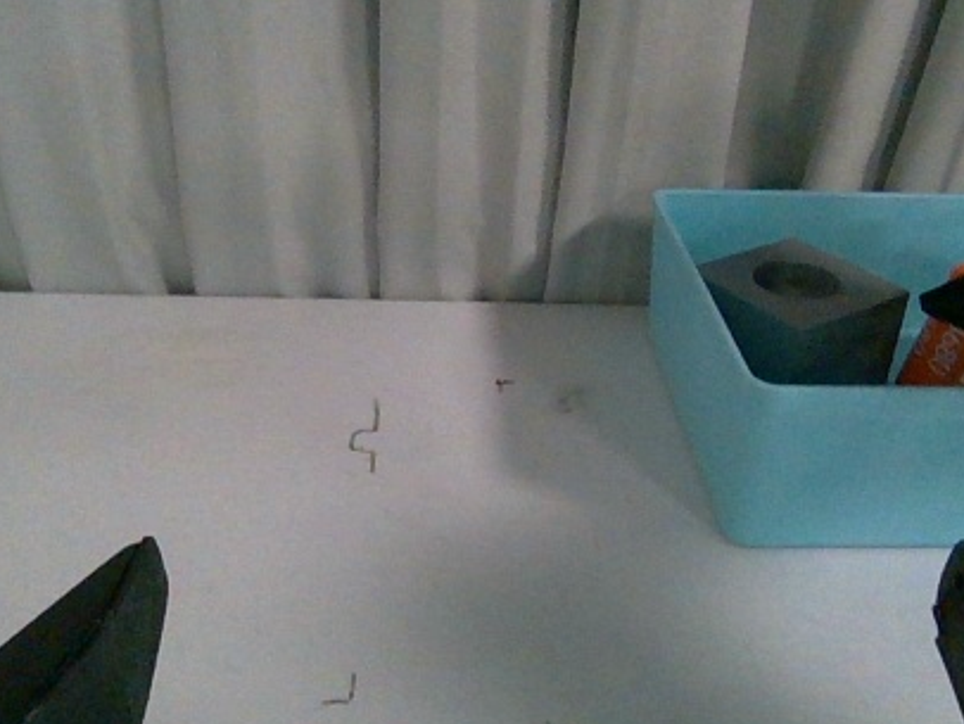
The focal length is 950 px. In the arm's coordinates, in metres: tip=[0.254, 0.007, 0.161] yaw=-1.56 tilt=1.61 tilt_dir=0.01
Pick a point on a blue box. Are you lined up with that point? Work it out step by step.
Blue box: at (803, 464)
Going straight down, the gripper lands: below the image
Offset right in the image ≈ 0.168 m
Offset up in the image ≈ 0.287 m
Image right, in the arm's axes = (cos(yaw), sin(yaw)) = (cos(-1.56), sin(-1.56)) = (0.011, -1.000)
Image up, in the arm's axes = (-sin(yaw), cos(yaw)) = (1.000, 0.011)
Move = offset right * image right + offset up * image up = 0.168 * (0.011, -1.000) + 0.287 * (1.000, 0.011) = (0.289, -0.165) m
Target = tip + move = (0.254, 0.007) + (0.289, -0.165) = (0.543, -0.158) m
Distance to move = sqrt(0.289^2 + (-0.165)^2) = 0.333 m
Lined up (within 0.02 m)? 0.333 >= 0.02, so no
